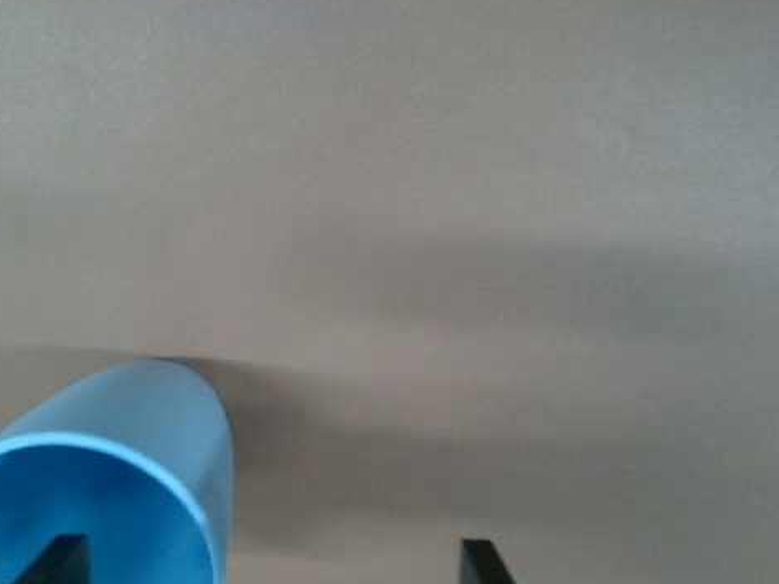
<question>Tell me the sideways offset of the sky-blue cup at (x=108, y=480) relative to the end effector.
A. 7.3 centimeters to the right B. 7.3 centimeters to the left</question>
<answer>B</answer>
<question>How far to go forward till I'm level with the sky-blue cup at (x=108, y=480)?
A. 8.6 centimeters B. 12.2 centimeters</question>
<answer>A</answer>
